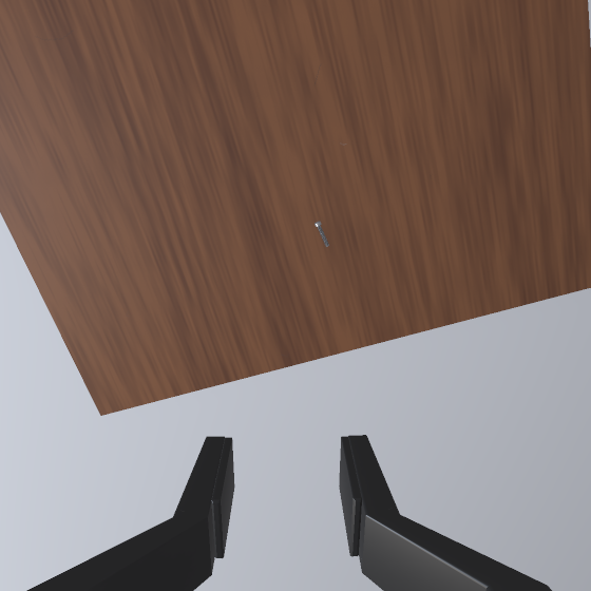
Input: How far must I translate sideways so my jaws align with the spot at (152, 487)? Reply in plain English.
Output: For the spot at (152, 487): 12.5 cm left.
Input: What is the depth gap between the gripper fingertips and the spot at (397, 320), along the approach direction only? Reply in plain English.
Output: 24.3 cm in the pointing direction.
Input: how far from the bolt are the gripper tips right now
Reply in plain English.
Output: 24.1 cm away.
Input: Estimate the left/right move needed to align the gripper with the spot at (397, 320). Reply in plain English.
Output: Estimate: 9.0 cm right.
Input: left or right to line up w/ the spot at (305, 99)? Reply in plain English.
Output: Right, no doubt.
